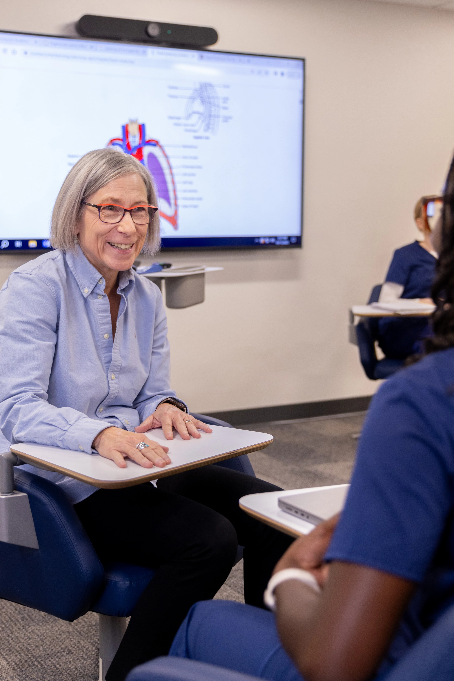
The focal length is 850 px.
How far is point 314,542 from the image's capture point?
3.51ft

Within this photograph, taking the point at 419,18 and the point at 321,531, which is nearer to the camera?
the point at 321,531

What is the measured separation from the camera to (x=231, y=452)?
66.5 inches

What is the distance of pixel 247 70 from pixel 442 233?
3973 millimetres

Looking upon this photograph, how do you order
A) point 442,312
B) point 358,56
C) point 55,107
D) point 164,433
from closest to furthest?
point 442,312, point 164,433, point 55,107, point 358,56

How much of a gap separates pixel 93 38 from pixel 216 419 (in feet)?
9.22

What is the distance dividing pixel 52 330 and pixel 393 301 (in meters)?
2.66

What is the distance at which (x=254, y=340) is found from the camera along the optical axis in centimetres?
506

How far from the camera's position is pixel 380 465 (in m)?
0.86

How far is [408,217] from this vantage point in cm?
548

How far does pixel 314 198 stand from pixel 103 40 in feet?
5.02

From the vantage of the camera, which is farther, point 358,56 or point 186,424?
point 358,56

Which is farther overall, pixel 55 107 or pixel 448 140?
pixel 448 140

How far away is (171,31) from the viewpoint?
4.51 metres

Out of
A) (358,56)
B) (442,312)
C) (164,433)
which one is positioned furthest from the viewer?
(358,56)

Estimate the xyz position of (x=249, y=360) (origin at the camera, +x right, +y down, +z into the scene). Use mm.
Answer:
(133, 120, 5061)

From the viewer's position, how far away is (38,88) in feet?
13.9

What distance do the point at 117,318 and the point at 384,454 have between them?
1323 mm

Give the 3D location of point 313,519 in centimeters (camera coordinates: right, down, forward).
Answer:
(13, 26, 125)

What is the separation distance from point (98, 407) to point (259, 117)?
10.3 feet

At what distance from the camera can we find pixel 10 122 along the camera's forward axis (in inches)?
165

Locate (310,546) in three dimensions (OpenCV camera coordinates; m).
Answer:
(0.10, 0.26, 1.06)

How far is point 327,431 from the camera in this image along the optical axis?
16.3ft
